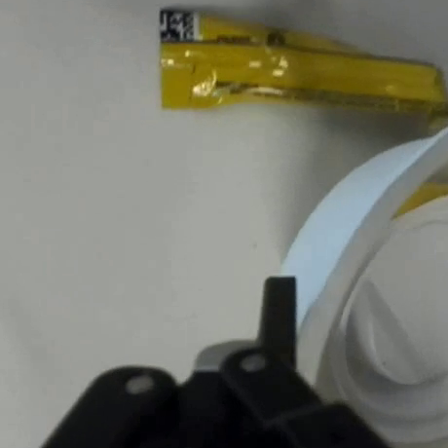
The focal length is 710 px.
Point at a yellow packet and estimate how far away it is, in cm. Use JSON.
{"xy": [233, 61], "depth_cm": 22.7}
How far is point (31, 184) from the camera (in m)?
0.224
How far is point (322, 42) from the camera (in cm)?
23.8
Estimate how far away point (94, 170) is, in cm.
22.9
